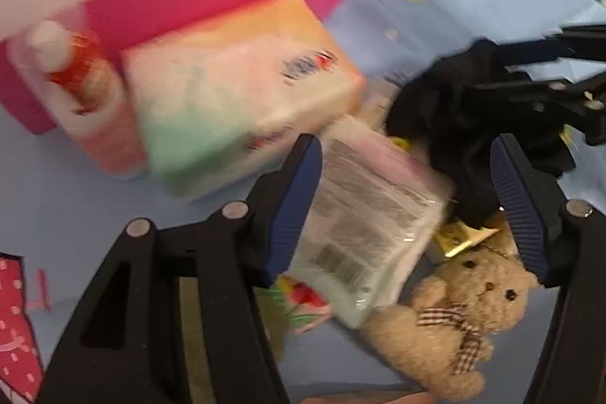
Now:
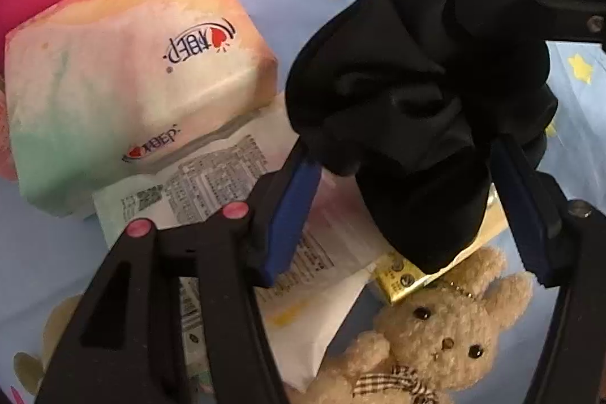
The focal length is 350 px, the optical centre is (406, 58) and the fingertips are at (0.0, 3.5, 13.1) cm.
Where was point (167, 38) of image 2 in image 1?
[284, 61]
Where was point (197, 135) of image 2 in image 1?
[306, 132]
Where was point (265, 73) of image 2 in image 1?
[359, 89]
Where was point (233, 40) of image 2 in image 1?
[335, 64]
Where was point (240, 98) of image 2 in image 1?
[340, 106]
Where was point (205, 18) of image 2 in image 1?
[311, 48]
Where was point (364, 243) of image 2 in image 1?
[430, 208]
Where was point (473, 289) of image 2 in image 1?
[507, 251]
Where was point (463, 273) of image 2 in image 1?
[499, 239]
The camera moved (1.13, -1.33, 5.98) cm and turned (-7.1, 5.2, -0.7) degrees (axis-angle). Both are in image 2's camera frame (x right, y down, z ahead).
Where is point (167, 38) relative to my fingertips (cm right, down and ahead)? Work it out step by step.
In image 1: (284, 61)
Lens distortion: too large to triangulate
Depth ≈ 11.2 cm
Right of the camera ≈ -9.2 cm
Down from the camera ≈ -0.7 cm
Offset = (right, down, depth) - fingertips = (-9.2, -0.7, 11.2) - (0.0, 3.5, 13.1) = (-9.2, -4.2, -1.9) cm
Between the fingers? no
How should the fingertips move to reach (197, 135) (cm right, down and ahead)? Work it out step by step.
In image 1: (306, 132)
Lens distortion: too large to triangulate
Depth ≈ 11.7 cm
Right of the camera ≈ -8.2 cm
Down from the camera ≈ 3.0 cm
Offset = (right, down, depth) - fingertips = (-8.2, 3.0, 11.7) - (0.0, 3.5, 13.1) = (-8.2, -0.5, -1.4) cm
Between the fingers? no
